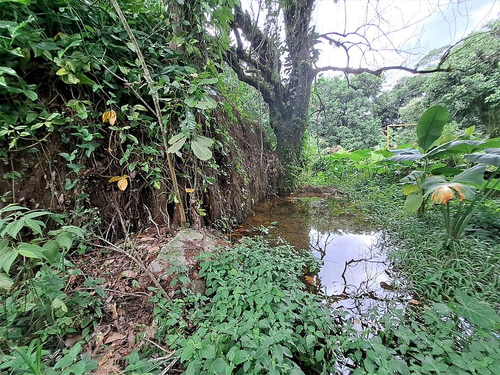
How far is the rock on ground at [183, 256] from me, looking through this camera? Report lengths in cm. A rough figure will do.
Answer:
168 centimetres
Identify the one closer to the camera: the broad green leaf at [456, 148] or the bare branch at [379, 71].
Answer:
The broad green leaf
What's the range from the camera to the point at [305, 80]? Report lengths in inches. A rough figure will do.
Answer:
155 inches
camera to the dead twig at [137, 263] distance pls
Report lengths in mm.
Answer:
1573 millimetres
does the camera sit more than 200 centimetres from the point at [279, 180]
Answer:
Yes
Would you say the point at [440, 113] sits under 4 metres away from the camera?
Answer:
Yes
